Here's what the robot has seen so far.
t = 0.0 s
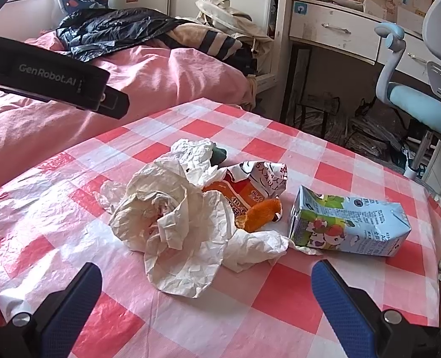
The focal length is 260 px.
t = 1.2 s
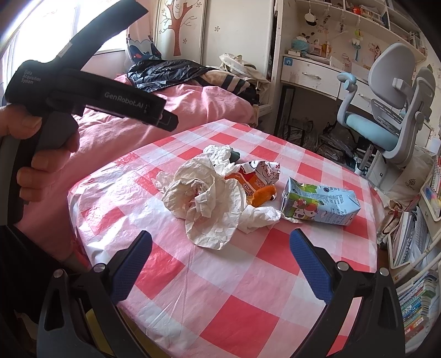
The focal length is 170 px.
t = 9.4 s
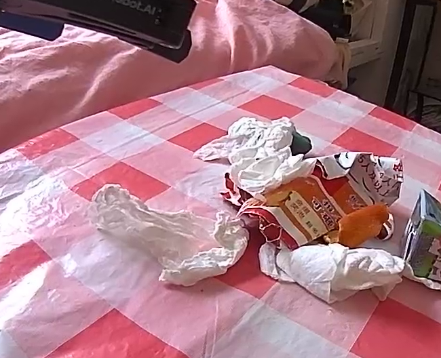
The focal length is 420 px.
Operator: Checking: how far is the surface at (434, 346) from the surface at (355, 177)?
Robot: Looks like 14.6 cm.
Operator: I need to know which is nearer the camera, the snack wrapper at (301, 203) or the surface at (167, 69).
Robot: It looks like the snack wrapper at (301, 203) is nearer.
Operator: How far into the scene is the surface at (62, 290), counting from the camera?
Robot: 21.4 cm from the camera.
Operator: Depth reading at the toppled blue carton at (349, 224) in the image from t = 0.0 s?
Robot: 21.3 cm.
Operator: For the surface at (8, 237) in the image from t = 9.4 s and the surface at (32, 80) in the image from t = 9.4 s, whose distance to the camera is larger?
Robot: I think the surface at (32, 80) in the image from t = 9.4 s.
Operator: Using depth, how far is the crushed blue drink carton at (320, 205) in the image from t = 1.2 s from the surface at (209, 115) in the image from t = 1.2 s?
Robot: roughly 45.5 cm
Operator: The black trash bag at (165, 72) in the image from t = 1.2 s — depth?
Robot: Around 72.0 cm.
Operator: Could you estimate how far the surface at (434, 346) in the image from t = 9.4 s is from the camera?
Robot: Close to 19.7 cm.
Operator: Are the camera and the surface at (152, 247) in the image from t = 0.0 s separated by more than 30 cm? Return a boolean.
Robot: false
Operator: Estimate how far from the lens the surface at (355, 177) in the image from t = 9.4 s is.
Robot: I'd estimate 30.8 cm.
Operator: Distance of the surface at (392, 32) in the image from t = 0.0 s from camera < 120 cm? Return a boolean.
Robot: true
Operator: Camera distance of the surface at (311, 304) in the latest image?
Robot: Its depth is about 22.1 cm.
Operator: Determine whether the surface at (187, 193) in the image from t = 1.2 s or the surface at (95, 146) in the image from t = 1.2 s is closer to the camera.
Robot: The surface at (187, 193) in the image from t = 1.2 s is closest.
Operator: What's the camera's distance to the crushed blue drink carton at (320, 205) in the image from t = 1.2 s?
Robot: Looks like 20.0 cm.
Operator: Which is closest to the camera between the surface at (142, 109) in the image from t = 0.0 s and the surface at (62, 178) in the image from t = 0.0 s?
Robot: Closer: the surface at (62, 178) in the image from t = 0.0 s
